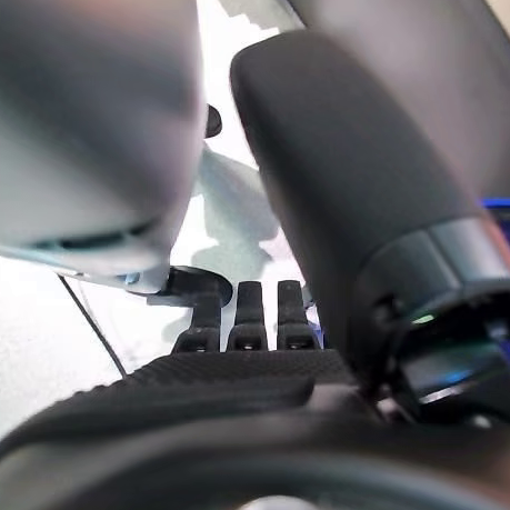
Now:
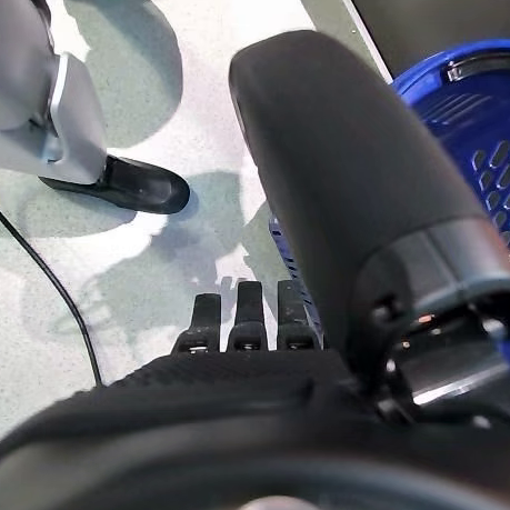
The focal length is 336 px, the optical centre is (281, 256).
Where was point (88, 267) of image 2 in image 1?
[148, 355]
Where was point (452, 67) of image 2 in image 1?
hidden
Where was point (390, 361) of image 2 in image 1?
on the gripper
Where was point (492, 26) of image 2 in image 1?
[487, 162]
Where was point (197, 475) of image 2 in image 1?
on the gripper
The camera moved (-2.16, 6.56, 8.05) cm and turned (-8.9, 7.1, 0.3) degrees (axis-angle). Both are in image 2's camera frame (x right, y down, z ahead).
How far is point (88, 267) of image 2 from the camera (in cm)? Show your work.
In image 1: (148, 355)
Lens distortion: small
With the camera's turn undone = (148, 355) rotated by (8.9, -7.1, -0.3) degrees = (103, 305)
Parallax in y = 305 - 267 = 38 px
Pixels from centre = 305 - 256 = 49 px
Depth = (focal length * move down - pixels from centre * move ahead) / parallax = (336 * 6.56 - 49 * 8.05) / 38 = (2204.16 - 394.45) / 38 = 1809.71 / 38 = 47.6 cm
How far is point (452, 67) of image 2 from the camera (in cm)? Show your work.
In image 1: hidden, so can't triangulate
Depth: about 27.0 cm
